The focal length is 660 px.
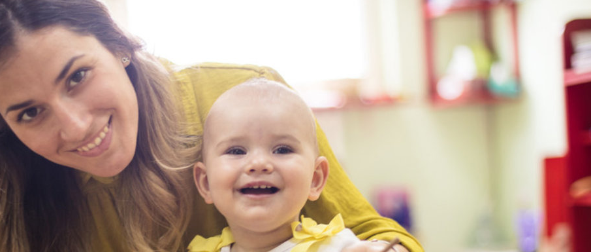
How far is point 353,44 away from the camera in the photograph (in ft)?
11.6

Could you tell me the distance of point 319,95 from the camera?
336 centimetres

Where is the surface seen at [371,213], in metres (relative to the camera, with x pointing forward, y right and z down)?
(0.86, 0.10, 0.11)

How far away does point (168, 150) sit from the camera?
86 centimetres

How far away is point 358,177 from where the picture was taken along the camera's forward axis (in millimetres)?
3468

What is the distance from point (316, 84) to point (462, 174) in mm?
945

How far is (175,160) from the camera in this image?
85cm

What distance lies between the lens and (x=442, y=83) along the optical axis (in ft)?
11.6

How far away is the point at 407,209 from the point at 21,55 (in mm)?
2804

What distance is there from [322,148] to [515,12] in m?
2.90

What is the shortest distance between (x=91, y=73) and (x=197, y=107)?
6.8 inches

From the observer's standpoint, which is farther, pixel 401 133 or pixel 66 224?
pixel 401 133

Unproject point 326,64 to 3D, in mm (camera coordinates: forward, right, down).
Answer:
(3223, 149, -295)

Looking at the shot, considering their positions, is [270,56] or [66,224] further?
[270,56]

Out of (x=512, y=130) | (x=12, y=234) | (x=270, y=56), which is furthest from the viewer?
(x=512, y=130)

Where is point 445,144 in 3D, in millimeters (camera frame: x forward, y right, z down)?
(3584, 786, 98)

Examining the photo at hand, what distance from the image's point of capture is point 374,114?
349cm

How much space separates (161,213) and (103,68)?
0.66 ft

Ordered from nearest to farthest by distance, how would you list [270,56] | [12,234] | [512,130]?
[12,234]
[270,56]
[512,130]

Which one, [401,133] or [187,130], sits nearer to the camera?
[187,130]

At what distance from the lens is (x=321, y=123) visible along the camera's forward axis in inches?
129

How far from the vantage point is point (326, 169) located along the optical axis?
802mm

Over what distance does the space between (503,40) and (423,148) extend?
2.30ft
